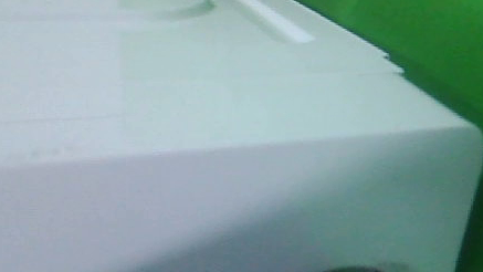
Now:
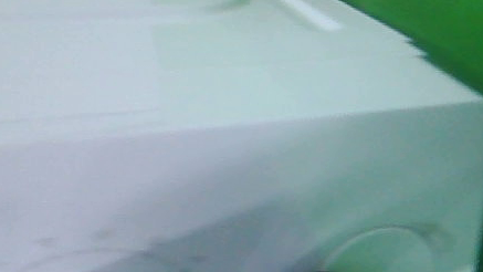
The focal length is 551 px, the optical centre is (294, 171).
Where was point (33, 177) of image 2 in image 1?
out of view
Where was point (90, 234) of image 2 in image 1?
out of view
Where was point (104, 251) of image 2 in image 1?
out of view
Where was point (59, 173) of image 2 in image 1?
out of view
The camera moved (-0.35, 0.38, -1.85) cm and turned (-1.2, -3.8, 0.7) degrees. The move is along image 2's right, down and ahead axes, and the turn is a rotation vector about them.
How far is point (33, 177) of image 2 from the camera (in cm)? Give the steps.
In image 1: out of view, so can't triangulate
Estimated depth ≈ 9.4 cm
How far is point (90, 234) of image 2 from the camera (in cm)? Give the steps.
In image 1: out of view, so can't triangulate
Estimated depth ≈ 10.1 cm
